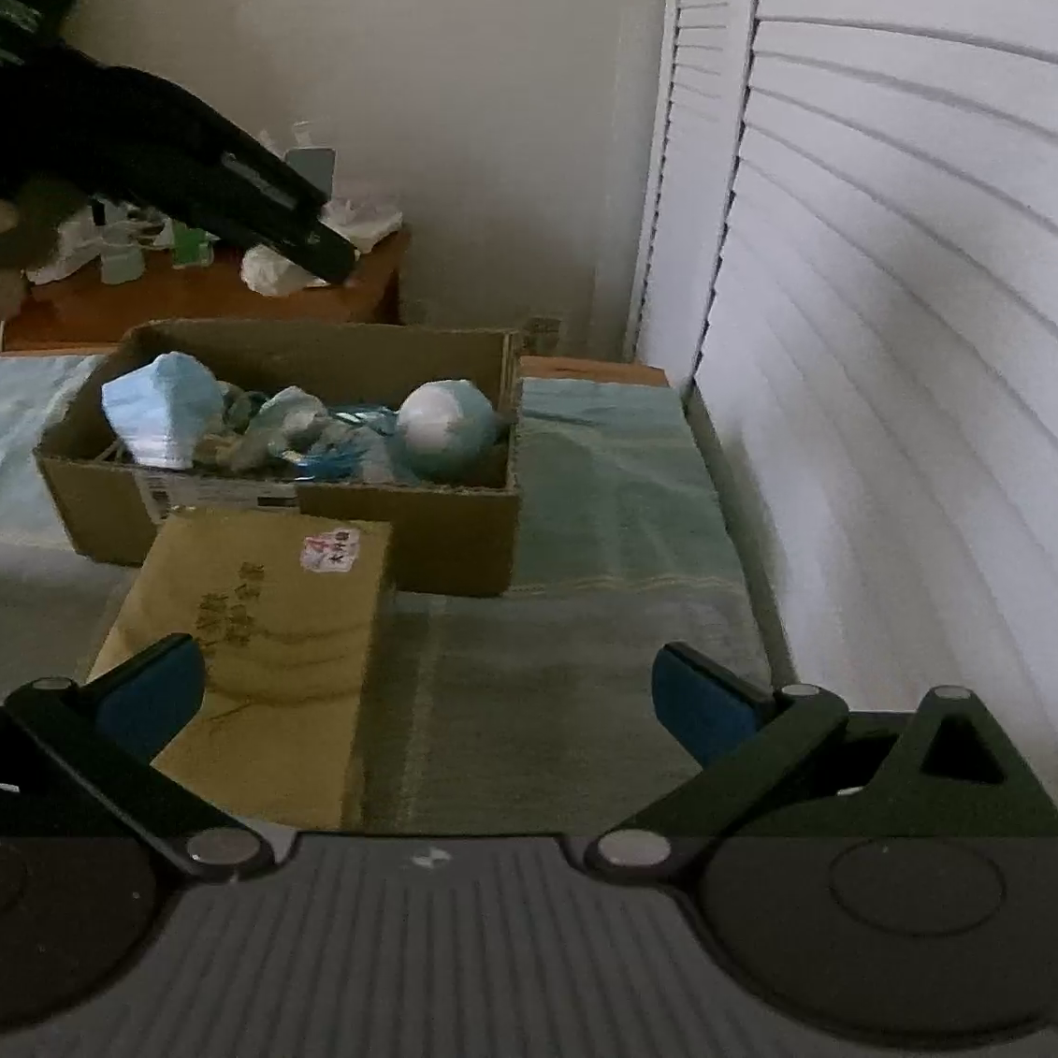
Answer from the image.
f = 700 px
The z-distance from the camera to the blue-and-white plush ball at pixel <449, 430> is 31 centimetres.
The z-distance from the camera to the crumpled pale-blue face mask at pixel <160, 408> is 28 centimetres.
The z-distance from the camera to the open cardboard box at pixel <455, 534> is 29 centimetres.
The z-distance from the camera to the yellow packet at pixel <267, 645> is 22 centimetres.
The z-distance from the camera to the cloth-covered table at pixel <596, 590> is 31 centimetres.
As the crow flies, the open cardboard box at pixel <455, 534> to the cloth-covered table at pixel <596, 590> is 8 centimetres.
